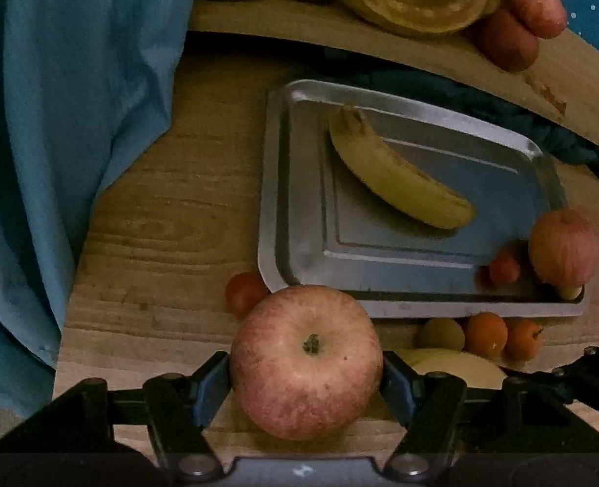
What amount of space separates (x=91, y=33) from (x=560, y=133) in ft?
1.43

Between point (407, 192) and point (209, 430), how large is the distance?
192mm

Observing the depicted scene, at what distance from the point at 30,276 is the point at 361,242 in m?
0.21

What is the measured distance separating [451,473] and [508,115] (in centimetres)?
37.1

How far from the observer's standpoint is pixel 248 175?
0.25 metres

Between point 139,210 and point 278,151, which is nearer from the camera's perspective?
point 139,210

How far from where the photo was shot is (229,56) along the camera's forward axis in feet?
1.04

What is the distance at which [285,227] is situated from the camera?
232mm

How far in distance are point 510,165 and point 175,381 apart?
34.8 centimetres

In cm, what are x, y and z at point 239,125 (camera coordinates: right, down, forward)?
(-4.7, -9.3, 27.4)

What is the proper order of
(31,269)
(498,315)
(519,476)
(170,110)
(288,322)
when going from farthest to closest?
(170,110) → (498,315) → (31,269) → (288,322) → (519,476)

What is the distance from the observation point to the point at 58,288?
181 millimetres

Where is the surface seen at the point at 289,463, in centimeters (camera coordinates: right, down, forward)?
(-0.2, 3.9, 5.7)

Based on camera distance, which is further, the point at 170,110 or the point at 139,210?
the point at 170,110

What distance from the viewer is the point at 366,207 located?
25.3 centimetres

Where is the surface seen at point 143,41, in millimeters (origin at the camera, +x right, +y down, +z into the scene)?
(-108, -143, 208)

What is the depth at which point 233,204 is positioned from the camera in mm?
239

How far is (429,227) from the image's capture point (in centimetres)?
25.6

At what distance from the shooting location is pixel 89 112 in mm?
184

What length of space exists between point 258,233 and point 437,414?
6.25 inches

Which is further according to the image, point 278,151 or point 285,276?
point 278,151

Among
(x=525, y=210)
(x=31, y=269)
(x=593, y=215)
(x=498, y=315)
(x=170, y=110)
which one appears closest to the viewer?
(x=31, y=269)

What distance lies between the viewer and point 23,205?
15.3cm
